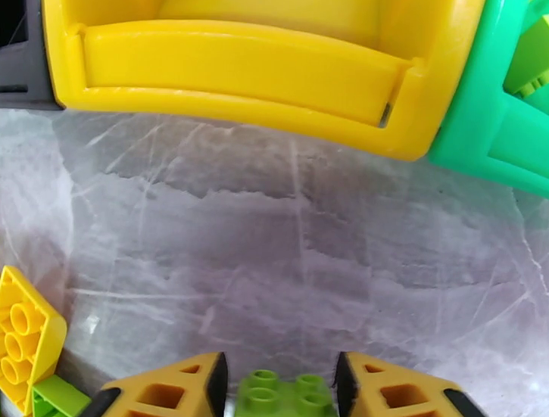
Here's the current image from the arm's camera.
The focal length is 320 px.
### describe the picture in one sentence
A gripper camera looks down at a grey marble-look surface, with a green toy brick between the gripper's fingers, more bricks at the lower left, and coloured plastic bins along the top.

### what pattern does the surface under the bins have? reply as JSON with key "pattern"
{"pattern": "marbled grey with pale veins"}

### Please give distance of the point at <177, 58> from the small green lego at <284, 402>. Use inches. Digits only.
3.9

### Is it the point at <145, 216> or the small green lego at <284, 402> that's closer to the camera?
small green lego at <284, 402>

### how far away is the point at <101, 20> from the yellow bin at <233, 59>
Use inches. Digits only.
2.1

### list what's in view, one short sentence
Yellow, green and black bins, a yellow toy brick, some green toy bricks, and two orange and black gripper fingers on a grey marbled surface.

